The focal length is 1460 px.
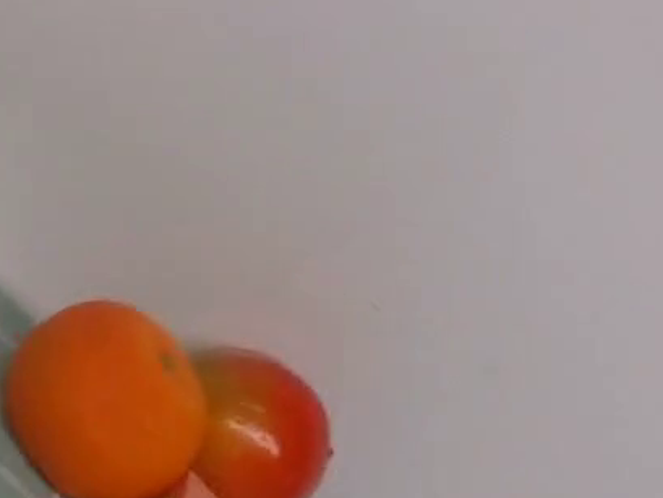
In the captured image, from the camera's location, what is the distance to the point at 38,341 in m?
0.53

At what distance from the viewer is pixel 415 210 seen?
0.59 meters

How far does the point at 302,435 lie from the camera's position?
570 millimetres

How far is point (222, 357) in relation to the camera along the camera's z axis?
0.58 m

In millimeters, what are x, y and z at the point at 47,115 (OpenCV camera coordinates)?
(-109, -51, 565)

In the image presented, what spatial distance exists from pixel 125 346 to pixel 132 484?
0.05m

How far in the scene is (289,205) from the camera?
59.0 cm

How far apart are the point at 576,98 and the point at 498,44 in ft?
0.12

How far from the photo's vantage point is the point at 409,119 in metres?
0.58

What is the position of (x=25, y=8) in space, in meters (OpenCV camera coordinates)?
(-0.114, -0.089, 0.547)

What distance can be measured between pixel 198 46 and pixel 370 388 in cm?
16.6

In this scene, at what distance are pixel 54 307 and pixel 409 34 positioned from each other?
0.18 m

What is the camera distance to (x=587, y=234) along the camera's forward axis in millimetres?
604

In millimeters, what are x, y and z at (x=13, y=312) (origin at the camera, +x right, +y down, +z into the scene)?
(-130, 25, 593)

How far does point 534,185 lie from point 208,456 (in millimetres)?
169

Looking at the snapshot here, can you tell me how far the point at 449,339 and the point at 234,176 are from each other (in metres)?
0.12

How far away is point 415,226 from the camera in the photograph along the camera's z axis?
0.60m

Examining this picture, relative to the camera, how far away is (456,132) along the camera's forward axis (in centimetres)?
58.3
